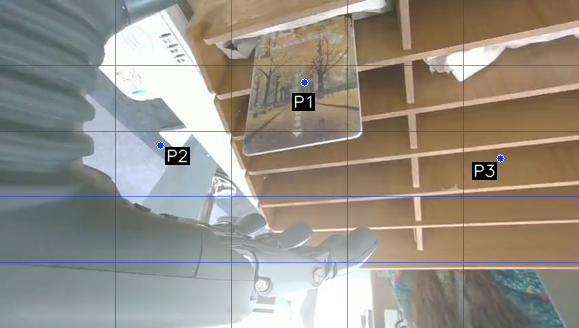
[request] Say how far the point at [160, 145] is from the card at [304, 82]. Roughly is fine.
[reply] 171 cm
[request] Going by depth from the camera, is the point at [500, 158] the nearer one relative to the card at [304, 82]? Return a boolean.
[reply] false
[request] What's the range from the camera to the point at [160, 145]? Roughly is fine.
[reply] 167 cm
